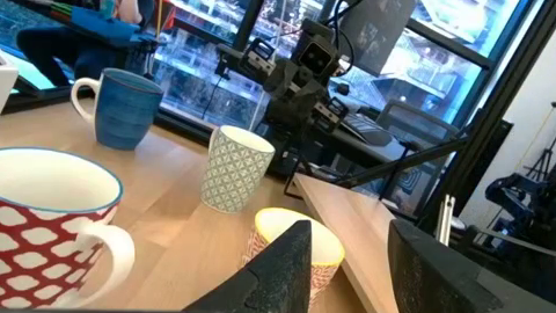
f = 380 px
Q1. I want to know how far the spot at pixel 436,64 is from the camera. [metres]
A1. about 2.47 metres

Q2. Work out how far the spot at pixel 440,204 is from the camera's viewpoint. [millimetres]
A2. about 758 millimetres

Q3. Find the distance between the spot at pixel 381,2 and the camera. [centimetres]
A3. about 123 centimetres

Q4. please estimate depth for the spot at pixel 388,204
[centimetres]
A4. about 84 centimetres

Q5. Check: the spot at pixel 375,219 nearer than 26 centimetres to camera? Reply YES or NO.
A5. NO

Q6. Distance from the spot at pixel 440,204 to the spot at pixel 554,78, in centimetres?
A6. about 296 centimetres

